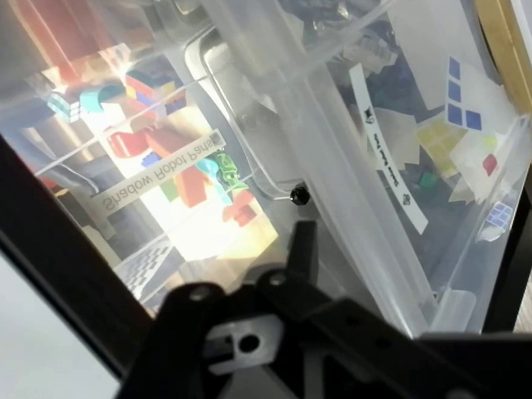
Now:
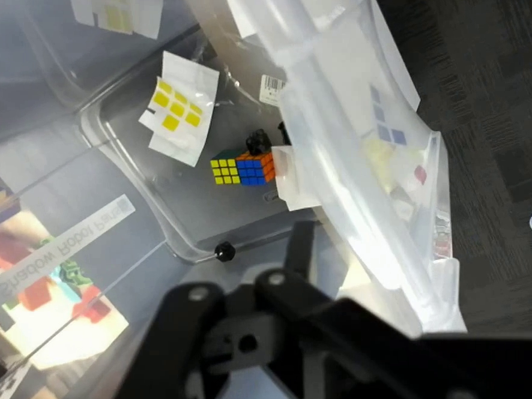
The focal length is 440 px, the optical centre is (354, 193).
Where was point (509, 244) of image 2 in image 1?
out of view
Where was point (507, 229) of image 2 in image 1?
out of view
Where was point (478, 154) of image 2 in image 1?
out of view
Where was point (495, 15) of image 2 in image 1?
out of view
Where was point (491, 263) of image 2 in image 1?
out of view
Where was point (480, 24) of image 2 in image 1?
out of view
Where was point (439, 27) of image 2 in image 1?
out of view
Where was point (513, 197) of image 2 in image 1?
out of view
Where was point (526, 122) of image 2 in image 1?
out of view
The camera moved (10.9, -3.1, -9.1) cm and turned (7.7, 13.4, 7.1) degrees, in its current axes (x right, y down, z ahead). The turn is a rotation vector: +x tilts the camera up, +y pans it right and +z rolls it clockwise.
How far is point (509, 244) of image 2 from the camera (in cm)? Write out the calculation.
In image 1: out of view, so can't triangulate
Depth ≈ 155.4 cm
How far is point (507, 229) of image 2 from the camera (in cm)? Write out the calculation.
In image 1: out of view, so can't triangulate
Depth ≈ 152.8 cm
